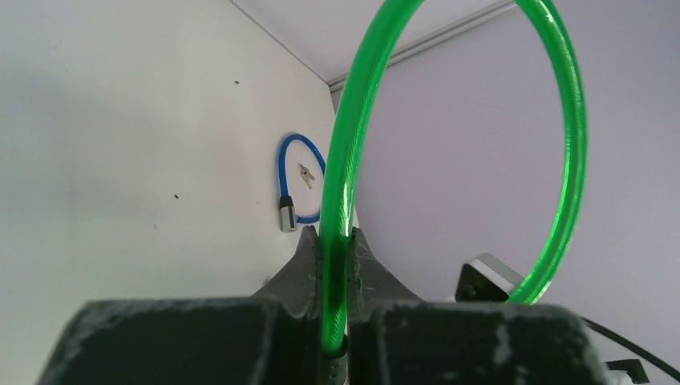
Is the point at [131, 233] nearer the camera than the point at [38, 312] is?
no
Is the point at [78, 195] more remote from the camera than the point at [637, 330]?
no
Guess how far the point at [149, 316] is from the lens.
34 millimetres
